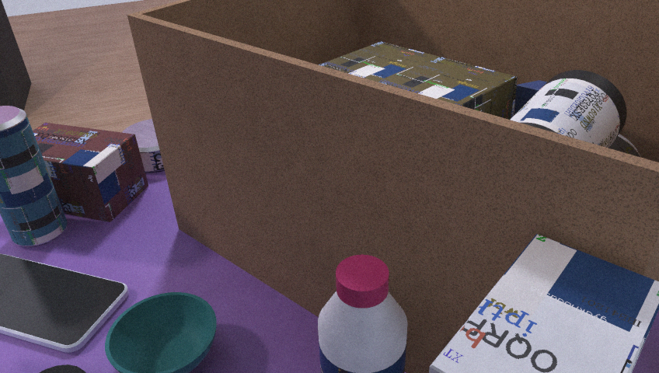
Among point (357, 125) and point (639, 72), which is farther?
point (639, 72)

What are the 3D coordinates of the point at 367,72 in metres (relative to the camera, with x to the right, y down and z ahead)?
(0.036, -0.106, 0.508)

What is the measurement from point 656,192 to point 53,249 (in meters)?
0.521

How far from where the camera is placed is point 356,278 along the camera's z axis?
0.990 ft

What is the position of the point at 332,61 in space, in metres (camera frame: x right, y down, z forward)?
(0.004, -0.126, 0.543)

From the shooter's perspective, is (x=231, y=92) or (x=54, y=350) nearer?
(x=231, y=92)

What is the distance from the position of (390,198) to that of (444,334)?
0.330ft

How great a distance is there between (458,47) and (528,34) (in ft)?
0.258

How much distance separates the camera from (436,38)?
0.598m

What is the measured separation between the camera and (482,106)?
45.3 centimetres

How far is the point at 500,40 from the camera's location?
550mm

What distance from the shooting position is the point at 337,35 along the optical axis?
638 mm

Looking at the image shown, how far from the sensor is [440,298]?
0.343 m

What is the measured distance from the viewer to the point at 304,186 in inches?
15.17

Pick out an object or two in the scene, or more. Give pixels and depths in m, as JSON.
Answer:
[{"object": "can", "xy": [26, 184], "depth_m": 0.508}, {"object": "bottle", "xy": [362, 321], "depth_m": 0.304}, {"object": "box", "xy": [92, 169], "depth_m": 0.537}, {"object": "bowl", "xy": [162, 335], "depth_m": 0.439}]

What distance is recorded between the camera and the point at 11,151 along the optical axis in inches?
19.18

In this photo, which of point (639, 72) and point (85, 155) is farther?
point (85, 155)

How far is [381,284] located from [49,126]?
0.486 metres
